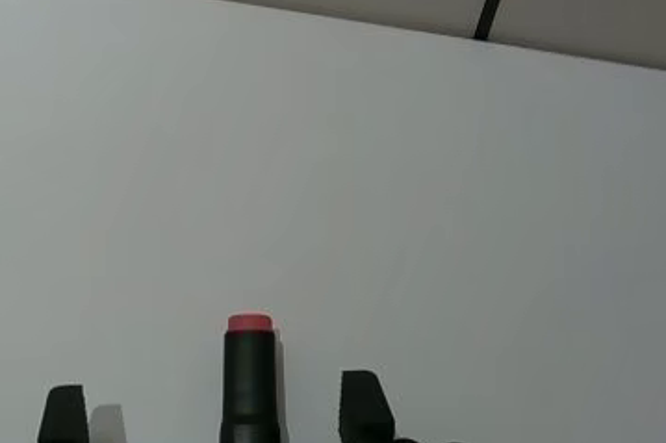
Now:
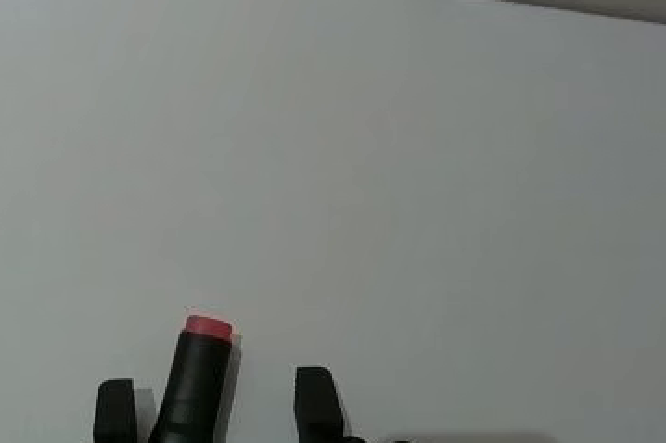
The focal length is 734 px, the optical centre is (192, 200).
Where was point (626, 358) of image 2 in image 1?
[604, 435]
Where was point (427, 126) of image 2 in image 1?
[424, 218]
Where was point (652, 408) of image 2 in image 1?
out of view
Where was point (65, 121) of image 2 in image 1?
[97, 205]
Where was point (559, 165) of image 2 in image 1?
[543, 256]
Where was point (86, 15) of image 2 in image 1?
[116, 108]
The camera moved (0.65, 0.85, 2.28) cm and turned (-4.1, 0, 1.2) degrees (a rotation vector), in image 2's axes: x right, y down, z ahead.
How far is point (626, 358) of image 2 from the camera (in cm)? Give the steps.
Same point in image 1: (604, 435)
Lens distortion: small
Without the rotation = (604, 435) rotated by (4.1, 0, -1.2) degrees = (600, 370)
Disparity in x = 600 − 626 = -26 px
Pixels from centre = 600 − 192 = 408 px
Depth = (focal length × move right − pixels from centre × move ahead) ÷ disparity = (734 × 0.65 − 408 × 2.28) ÷ (-26) = (477.1 − 930.24) ÷ (-26) = -453.14 ÷ (-26) = 17.4 cm
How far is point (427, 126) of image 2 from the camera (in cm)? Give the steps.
Same point in image 1: (424, 218)
Lens distortion: small
Without the rotation = (424, 218) rotated by (4.1, 0, -1.2) degrees = (424, 161)
Disparity in y = 161 − 126 = 35 px
Pixels from centre = 161 − 200 = -39 px
Depth = (focal length × move down − pixels from centre × move ahead) ÷ disparity = (734 × 0.85 − (-39) × 2.28) ÷ 35 = (623.9 − (-88.92)) ÷ 35 = 712.82 ÷ 35 = 20.4 cm
